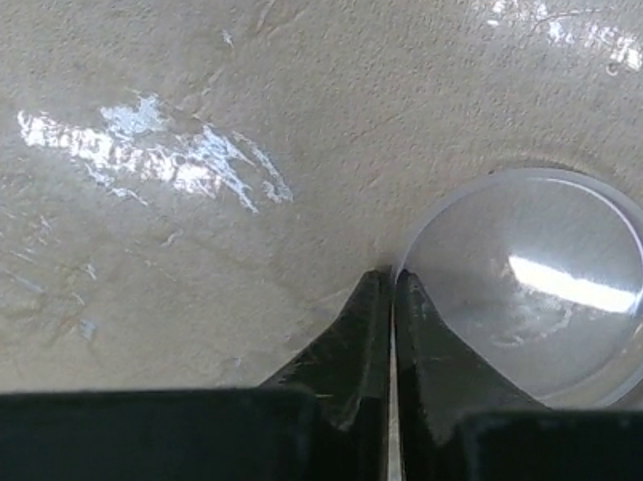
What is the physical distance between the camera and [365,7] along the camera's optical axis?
0.131 metres

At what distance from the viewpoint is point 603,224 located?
0.462 feet

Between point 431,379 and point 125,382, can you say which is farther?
point 125,382

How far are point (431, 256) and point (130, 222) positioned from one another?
7.2cm

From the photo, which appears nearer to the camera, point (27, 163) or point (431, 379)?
point (431, 379)

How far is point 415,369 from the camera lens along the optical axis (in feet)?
0.290

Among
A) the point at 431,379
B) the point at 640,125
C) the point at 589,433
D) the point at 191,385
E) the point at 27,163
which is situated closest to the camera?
the point at 589,433

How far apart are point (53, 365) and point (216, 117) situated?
8.0cm

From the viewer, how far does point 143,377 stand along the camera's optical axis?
17.0 cm

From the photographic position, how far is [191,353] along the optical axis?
166 millimetres

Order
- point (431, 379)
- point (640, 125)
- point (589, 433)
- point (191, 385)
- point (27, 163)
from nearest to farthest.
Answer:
point (589, 433)
point (431, 379)
point (640, 125)
point (27, 163)
point (191, 385)

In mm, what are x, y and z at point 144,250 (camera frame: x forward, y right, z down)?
(157, -42, 2)

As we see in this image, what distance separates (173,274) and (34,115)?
0.047 meters

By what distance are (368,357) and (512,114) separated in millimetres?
70

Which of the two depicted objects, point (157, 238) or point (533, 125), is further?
point (157, 238)

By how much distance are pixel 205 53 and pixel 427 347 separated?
82 millimetres

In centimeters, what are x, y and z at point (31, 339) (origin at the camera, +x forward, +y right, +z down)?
(16.9, -7.3, 2.5)

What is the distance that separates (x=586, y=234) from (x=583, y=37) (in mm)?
45

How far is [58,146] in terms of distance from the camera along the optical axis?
150 millimetres

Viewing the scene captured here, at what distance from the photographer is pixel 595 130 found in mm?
133

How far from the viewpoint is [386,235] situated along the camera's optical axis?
14.8 cm

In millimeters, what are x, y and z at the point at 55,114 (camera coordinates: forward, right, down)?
(147, -59, -28)

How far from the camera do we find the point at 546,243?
0.473 feet
